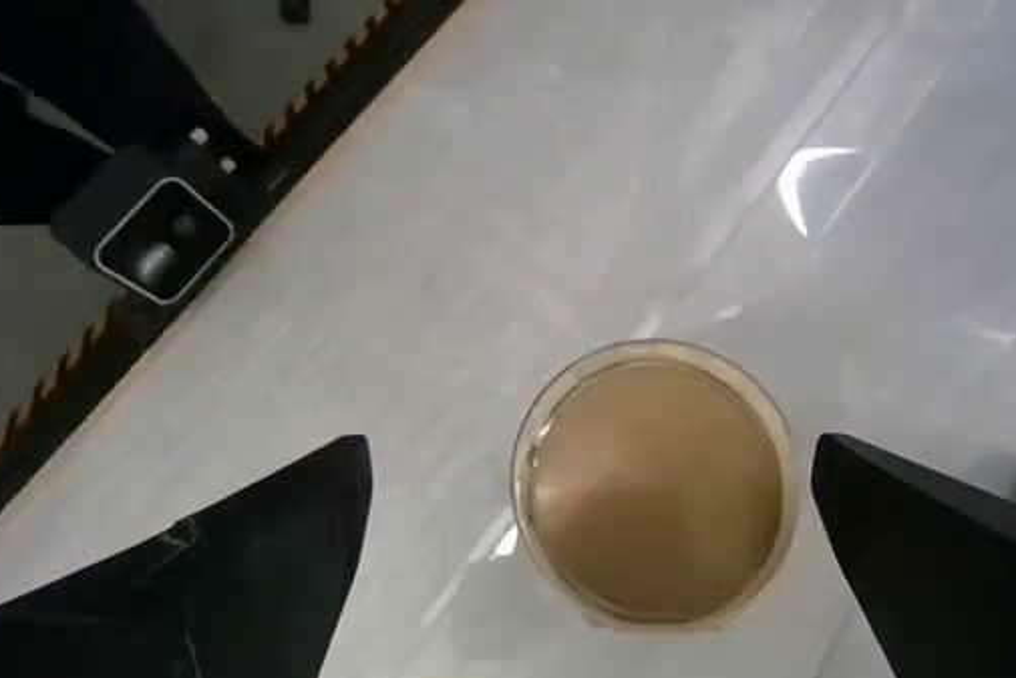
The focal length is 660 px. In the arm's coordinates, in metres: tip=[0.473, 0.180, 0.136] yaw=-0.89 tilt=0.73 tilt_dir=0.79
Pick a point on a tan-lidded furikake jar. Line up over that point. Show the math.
Tan-lidded furikake jar: pixel (654, 479)
Going straight down, the gripper lands at: (608, 499)
Error right in the picture: about 0.010 m
Error up in the picture: about 0.004 m
Picture right, in the arm's axes = (cos(yaw), sin(yaw)) = (cos(-0.89), sin(-0.89)) = (0.629, -0.777)
Picture up, in the arm's axes = (-sin(yaw), cos(yaw)) = (0.777, 0.629)
Move = error right * picture right + error up * picture up = 0.010 * (0.629, -0.777) + 0.004 * (0.777, 0.629) = (0.009, -0.005) m
Goal = tip + move = (0.473, 0.180) + (0.009, -0.005) = (0.482, 0.175) m
Length of the move = sqrt(0.009^2 + (-0.005)^2) = 0.010 m
Already lined up (within 0.02 m)? 0.010 < 0.02, so yes
